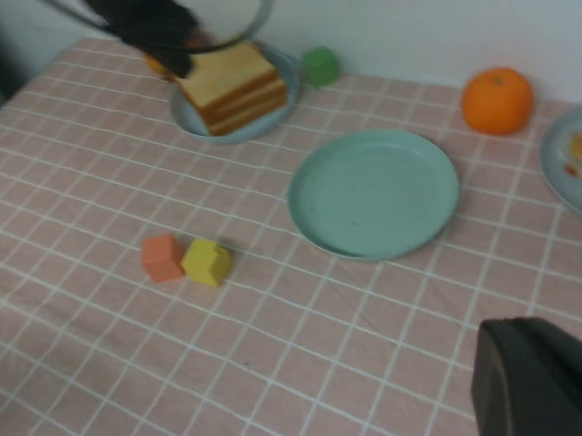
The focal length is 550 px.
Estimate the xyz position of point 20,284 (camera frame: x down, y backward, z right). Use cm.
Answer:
(7.8, -65.2, -31.8)

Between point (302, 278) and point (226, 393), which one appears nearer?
point (226, 393)

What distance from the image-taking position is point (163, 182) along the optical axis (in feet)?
2.326

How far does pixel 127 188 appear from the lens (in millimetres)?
719

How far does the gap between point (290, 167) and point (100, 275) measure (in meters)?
0.257

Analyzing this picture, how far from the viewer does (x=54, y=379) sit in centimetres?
55.9

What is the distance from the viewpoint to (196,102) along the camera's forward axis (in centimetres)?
70.3

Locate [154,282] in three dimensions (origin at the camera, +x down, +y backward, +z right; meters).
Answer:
(0.072, -0.610, -0.151)

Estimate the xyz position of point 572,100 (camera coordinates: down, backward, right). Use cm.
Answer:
(-13.7, -64.7, 33.0)

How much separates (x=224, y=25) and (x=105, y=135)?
23.7 centimetres

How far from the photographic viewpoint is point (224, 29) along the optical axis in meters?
0.822

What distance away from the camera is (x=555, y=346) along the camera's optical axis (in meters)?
0.096

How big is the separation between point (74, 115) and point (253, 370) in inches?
21.05

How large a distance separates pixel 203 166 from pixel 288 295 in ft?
0.777

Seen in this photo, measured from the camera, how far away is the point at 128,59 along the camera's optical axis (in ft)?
3.020

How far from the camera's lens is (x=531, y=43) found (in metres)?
0.618

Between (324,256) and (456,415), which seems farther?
(324,256)

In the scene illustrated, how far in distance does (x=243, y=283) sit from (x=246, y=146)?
0.212 m

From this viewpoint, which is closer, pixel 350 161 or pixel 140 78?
pixel 350 161

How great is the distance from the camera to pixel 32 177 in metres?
0.776

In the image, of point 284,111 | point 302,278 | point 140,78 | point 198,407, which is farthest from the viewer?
point 140,78

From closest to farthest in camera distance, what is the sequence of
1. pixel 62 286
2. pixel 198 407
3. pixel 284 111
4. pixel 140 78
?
pixel 198 407, pixel 62 286, pixel 284 111, pixel 140 78

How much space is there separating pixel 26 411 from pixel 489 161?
550mm
